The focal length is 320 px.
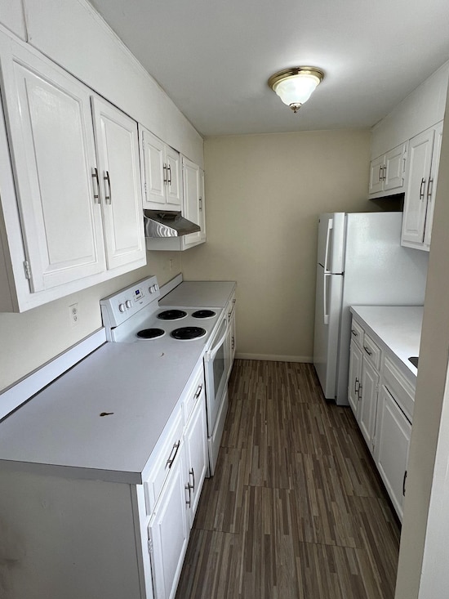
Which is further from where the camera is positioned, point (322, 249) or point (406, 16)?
point (322, 249)

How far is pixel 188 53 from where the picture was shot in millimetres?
1587

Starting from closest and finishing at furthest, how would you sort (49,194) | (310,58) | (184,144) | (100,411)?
(49,194), (100,411), (310,58), (184,144)

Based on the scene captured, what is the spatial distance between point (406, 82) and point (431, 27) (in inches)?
27.1

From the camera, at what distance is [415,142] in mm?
2137

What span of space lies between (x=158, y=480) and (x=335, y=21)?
1.98m

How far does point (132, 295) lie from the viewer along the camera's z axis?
2.22 metres

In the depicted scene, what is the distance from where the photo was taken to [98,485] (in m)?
1.03

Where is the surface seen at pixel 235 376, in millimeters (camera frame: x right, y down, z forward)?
(116, 810, 3484)

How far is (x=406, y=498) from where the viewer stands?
95 cm

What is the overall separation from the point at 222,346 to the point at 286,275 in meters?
1.37

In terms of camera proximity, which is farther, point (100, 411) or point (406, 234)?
point (406, 234)

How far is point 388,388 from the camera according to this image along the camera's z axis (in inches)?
75.1

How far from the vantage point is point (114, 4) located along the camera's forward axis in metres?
1.20

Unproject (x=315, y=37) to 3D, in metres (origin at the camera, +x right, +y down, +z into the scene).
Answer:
(0.43, -1.24, 1.47)

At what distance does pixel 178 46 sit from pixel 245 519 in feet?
8.28

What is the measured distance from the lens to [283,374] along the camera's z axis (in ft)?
11.5

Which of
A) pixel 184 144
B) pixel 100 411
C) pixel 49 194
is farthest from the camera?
pixel 184 144

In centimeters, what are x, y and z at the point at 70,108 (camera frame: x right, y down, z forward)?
(-55, -69, 112)

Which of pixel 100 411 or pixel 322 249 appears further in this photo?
pixel 322 249

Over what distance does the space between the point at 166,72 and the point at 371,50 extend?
1.11 m

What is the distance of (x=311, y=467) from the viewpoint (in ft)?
7.36

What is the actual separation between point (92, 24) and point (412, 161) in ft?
6.75
